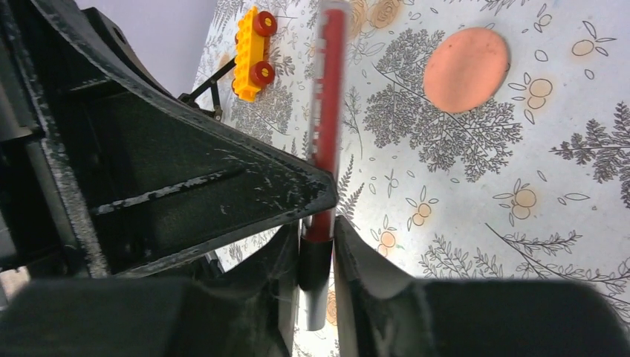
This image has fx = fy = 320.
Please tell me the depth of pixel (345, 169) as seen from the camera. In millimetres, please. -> Depth: 277 millimetres.
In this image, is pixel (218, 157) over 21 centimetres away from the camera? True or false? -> false
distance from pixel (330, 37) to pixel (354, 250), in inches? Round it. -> My estimate is 3 inches.
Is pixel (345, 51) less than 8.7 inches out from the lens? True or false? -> true
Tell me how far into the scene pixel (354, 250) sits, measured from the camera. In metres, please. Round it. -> It's roughly 0.10 metres from the lens.
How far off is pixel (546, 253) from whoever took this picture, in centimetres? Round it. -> Close to 16 centimetres.
